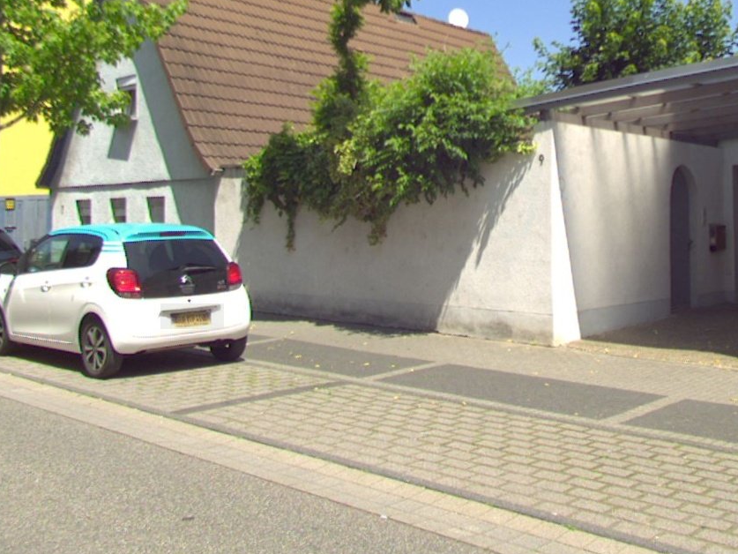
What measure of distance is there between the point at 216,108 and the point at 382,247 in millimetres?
5334

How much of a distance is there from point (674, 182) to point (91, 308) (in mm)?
7856

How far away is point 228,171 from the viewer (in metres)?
14.7

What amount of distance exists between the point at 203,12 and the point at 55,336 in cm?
949

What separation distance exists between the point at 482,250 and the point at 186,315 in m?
3.78

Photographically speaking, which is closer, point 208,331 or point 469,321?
point 208,331

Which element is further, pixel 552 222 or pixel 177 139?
pixel 177 139

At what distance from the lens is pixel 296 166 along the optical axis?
12671mm

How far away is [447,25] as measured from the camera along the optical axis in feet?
77.5

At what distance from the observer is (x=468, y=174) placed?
10772 millimetres

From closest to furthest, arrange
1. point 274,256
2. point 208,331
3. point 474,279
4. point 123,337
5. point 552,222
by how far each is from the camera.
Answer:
point 123,337, point 208,331, point 552,222, point 474,279, point 274,256

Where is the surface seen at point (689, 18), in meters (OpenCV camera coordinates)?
(5.73, -4.49, 14.95)

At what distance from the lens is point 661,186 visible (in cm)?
1179

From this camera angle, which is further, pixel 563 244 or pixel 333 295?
pixel 333 295

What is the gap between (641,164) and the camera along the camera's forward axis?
11.4 metres

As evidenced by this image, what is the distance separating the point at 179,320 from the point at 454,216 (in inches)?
151

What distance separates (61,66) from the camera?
12430 mm

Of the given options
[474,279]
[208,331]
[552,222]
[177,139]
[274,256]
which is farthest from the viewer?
[177,139]

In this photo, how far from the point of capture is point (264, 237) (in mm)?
14064

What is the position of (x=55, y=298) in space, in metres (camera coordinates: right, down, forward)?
(-3.13, 0.19, 9.27)

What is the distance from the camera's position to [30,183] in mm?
22813

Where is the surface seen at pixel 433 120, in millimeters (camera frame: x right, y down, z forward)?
(774, -1802, 10310)

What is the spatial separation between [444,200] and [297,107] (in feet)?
22.6
